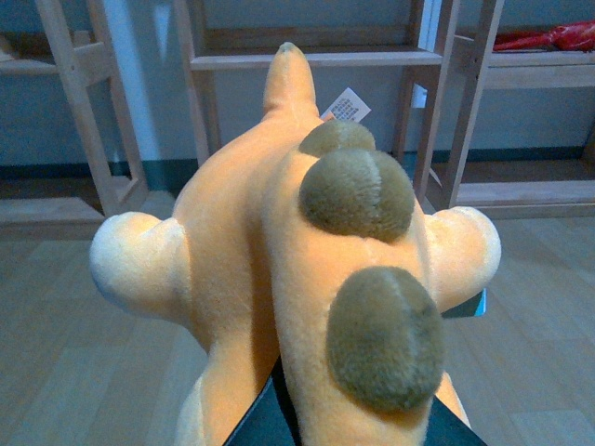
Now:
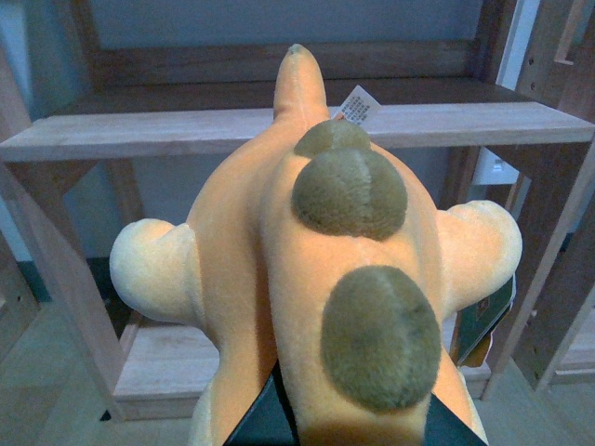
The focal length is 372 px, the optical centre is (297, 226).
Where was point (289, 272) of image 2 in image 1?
[298, 272]
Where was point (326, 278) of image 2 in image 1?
[336, 278]
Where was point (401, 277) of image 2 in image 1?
[408, 278]
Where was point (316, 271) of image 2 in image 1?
[325, 271]
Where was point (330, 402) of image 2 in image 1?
moved
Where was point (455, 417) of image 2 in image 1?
on the gripper
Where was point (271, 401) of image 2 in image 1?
on the gripper
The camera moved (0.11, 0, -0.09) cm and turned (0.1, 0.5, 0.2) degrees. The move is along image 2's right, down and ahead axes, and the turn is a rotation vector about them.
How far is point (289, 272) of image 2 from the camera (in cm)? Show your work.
Same point in image 1: (298, 272)
Lens distortion: small
Without the rotation = (298, 272) rotated by (-0.1, -0.5, -0.2) degrees = (295, 273)
Disparity in x = 295 - 289 = 6 px, too small to triangulate
Estimated depth: about 7.0 cm
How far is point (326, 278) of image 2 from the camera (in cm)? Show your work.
Same point in image 1: (336, 278)
Lens distortion: small
Without the rotation = (336, 278) rotated by (-0.1, -0.5, -0.2) degrees = (333, 278)
Disparity in x = 333 - 326 = 7 px, too small to triangulate
Estimated depth: about 6.5 cm
